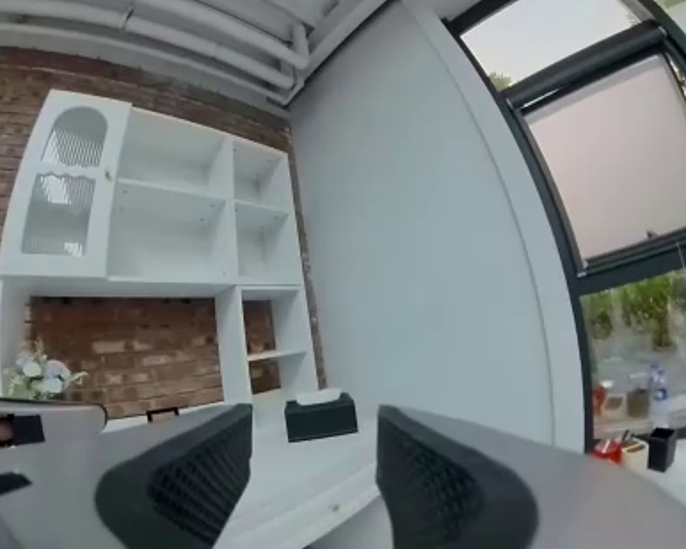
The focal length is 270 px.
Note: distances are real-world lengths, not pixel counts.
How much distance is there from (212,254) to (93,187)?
49.6cm

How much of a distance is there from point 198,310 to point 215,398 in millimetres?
376

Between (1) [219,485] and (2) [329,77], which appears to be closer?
(1) [219,485]

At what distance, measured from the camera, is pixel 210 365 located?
0.979 meters

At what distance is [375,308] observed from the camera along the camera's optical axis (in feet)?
3.906

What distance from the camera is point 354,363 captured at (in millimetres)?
1250

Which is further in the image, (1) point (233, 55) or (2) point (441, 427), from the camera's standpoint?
(1) point (233, 55)

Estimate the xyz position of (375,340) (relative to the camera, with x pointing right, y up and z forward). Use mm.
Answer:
(149, -291, 1180)

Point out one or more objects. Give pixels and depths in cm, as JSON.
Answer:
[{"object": "tissue box", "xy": [324, 421], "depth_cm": 69.9}]

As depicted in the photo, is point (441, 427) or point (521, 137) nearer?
point (441, 427)

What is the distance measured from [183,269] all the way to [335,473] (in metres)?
0.880

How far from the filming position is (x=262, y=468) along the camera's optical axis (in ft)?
1.722

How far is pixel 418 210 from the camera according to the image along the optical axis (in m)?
1.079

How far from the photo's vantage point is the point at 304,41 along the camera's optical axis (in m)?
1.359

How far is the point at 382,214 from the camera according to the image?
1195 millimetres

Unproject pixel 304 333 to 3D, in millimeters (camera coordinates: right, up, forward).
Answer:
(-145, -227, 1012)

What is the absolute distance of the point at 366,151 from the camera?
127.4 centimetres

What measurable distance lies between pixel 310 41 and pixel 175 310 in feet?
6.052
